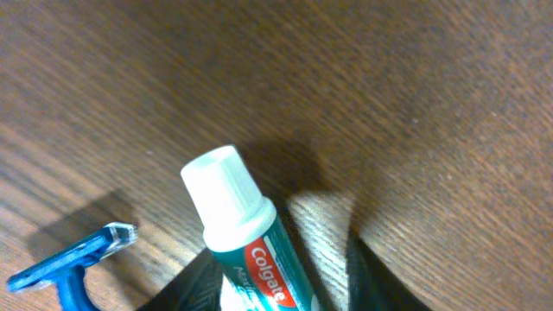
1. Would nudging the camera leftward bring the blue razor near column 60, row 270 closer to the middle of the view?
yes
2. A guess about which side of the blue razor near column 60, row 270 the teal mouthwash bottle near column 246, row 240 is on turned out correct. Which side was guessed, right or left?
right
